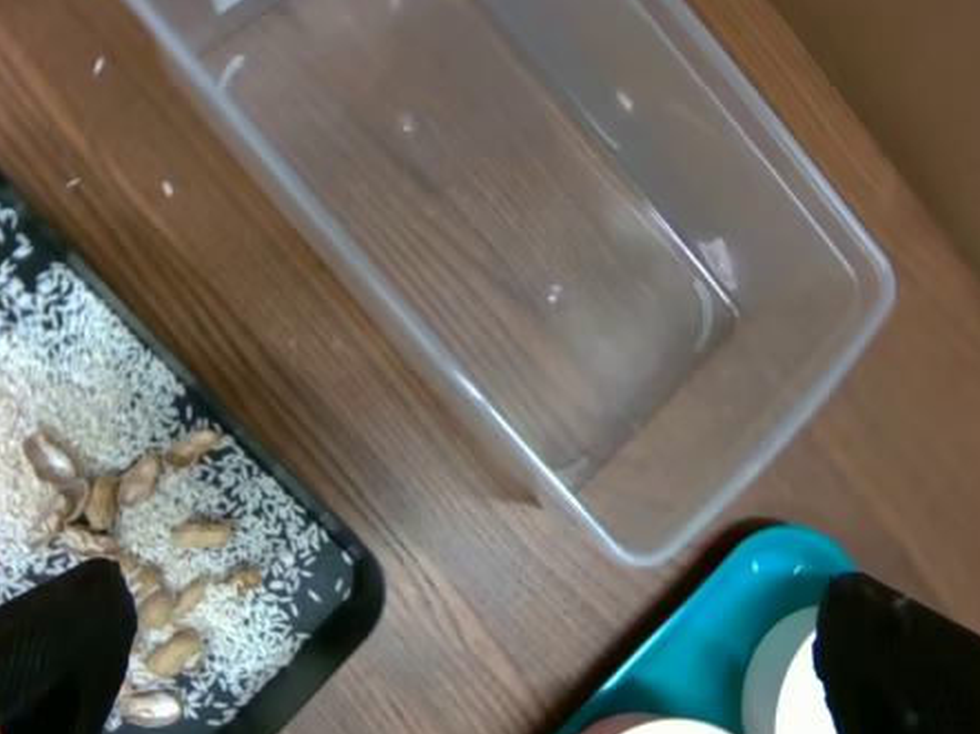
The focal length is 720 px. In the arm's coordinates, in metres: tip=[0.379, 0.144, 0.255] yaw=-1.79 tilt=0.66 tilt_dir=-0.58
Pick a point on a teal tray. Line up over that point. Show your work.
Teal tray: at (679, 679)
Where the gripper would land: (329, 497)
Gap right in the image ≈ 0.182 m
Gap up in the image ≈ -0.093 m
Image right, in the arm's axes = (cos(yaw), sin(yaw)) = (cos(-1.79), sin(-1.79)) = (-0.217, -0.976)
Image up, in the arm's axes = (-sin(yaw), cos(yaw)) = (0.976, -0.217)
Move = gap right * image right + gap up * image up = 0.182 * (-0.217, -0.976) + (-0.093) * (0.976, -0.217) = (-0.130, -0.157) m
Target = tip + move = (0.379, 0.144) + (-0.130, -0.157) = (0.249, -0.013) m
Length of the move = sqrt((-0.130)^2 + (-0.157)^2) = 0.204 m
Lined up before the move (within 0.02 m)? 0.204 >= 0.02, so no
